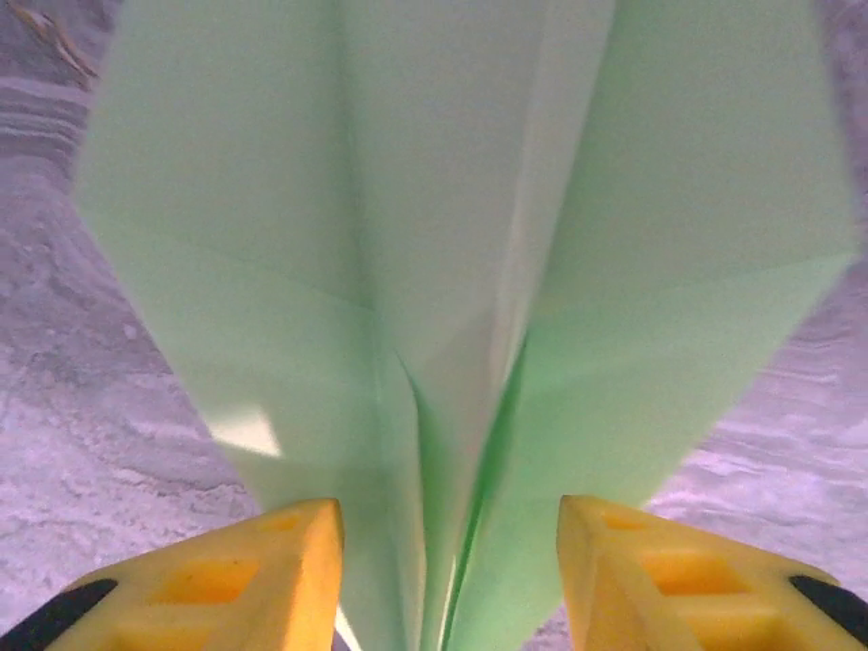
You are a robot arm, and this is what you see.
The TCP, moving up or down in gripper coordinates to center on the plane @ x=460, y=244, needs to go 4.2cm up.
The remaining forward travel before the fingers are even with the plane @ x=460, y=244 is 3.0cm.
